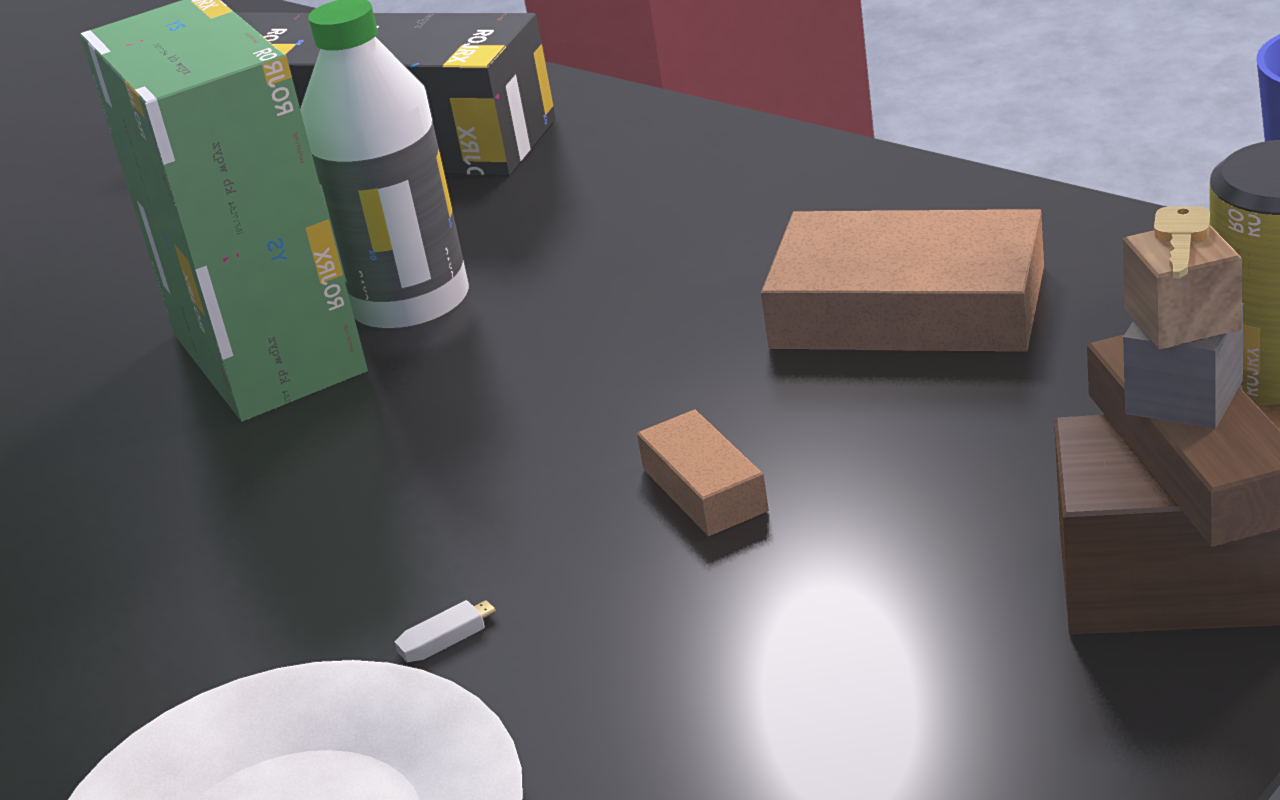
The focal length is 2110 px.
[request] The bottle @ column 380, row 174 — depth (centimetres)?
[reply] 99.5 cm.
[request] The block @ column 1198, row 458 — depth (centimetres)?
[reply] 71.8 cm.
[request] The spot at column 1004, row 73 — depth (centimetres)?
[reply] 322.2 cm.
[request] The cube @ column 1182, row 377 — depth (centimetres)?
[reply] 72.6 cm.
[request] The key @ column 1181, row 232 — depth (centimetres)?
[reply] 71.6 cm.
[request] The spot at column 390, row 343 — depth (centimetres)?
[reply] 102.8 cm.
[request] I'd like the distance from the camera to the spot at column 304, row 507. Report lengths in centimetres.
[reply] 92.0 cm.
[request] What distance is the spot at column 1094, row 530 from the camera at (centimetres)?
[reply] 74.6 cm.
